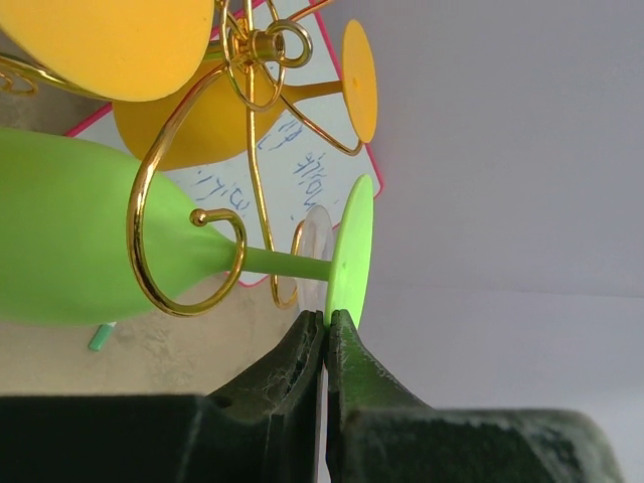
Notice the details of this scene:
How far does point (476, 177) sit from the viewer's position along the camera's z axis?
0.701 meters

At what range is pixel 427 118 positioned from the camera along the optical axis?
62.5 cm

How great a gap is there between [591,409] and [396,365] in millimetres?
392

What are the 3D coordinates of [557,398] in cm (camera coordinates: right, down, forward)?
(47.2, 31.5, 82.6)

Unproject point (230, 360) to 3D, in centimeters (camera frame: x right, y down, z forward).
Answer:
(-16.2, 21.4, 78.6)

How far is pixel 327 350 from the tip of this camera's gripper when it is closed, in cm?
3.9

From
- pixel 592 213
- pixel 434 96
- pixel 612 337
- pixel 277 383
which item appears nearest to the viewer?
pixel 277 383

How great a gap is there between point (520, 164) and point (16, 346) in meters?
0.680

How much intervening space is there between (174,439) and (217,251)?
14.0 cm

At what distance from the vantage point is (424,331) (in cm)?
98.2

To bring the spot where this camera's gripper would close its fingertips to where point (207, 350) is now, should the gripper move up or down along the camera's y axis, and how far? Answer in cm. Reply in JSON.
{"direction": "down", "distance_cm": 15.2}

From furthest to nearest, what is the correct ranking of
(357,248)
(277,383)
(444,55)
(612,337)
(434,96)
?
(612,337)
(434,96)
(444,55)
(357,248)
(277,383)

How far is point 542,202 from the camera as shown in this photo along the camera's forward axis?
714 millimetres

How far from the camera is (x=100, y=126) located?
1.390 feet

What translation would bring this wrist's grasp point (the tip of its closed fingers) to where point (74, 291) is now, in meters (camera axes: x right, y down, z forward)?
(-0.089, -0.009, 0.010)

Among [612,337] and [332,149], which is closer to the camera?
[332,149]

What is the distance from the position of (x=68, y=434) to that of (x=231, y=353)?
2.588 ft

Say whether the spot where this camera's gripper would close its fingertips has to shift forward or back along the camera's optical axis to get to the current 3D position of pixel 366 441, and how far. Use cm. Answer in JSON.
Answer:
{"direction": "back", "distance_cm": 11.7}

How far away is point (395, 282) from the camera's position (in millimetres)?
1054

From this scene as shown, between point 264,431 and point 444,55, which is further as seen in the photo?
point 444,55

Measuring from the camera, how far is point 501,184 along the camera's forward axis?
70.0cm

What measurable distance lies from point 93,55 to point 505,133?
61.9cm

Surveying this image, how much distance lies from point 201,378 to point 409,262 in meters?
0.499

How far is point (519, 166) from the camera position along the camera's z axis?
66.0 cm

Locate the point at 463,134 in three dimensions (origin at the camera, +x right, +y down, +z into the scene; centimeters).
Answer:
(21.2, -16.0, 63.3)

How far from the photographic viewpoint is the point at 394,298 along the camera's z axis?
105.0 centimetres

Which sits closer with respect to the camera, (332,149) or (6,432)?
(6,432)
